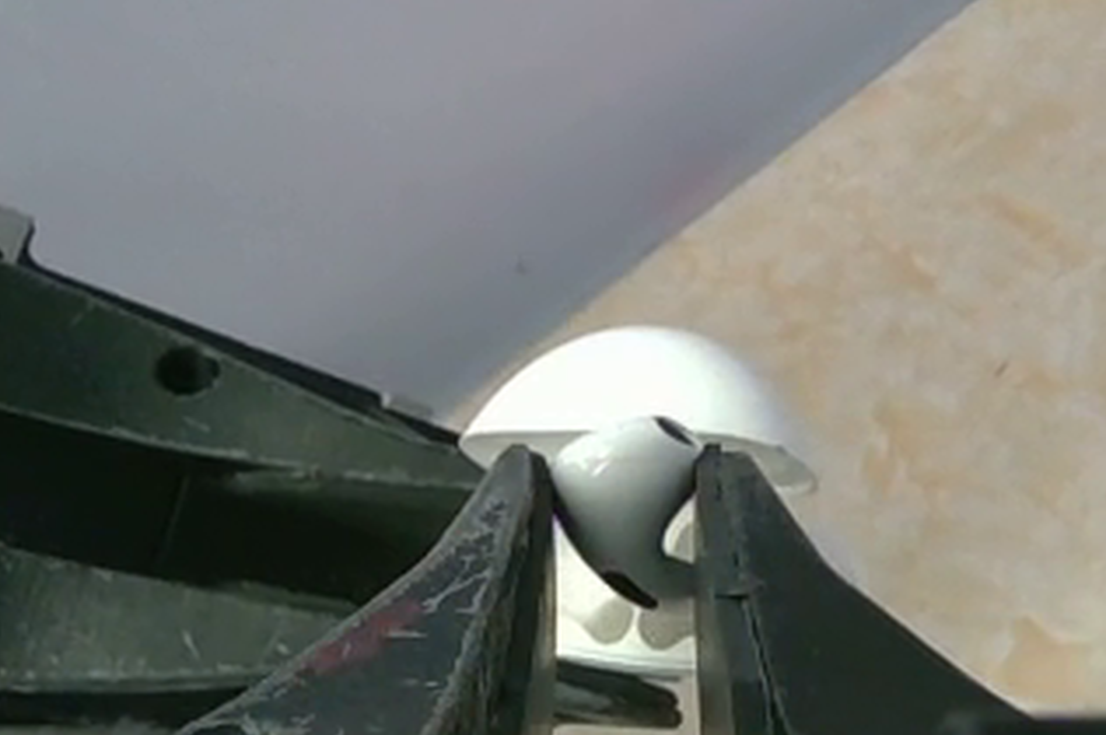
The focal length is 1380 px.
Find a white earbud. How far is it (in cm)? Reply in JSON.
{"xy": [628, 470], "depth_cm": 13.8}
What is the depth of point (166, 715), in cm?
19.1
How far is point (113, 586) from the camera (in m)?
0.190
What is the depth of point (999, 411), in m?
0.551
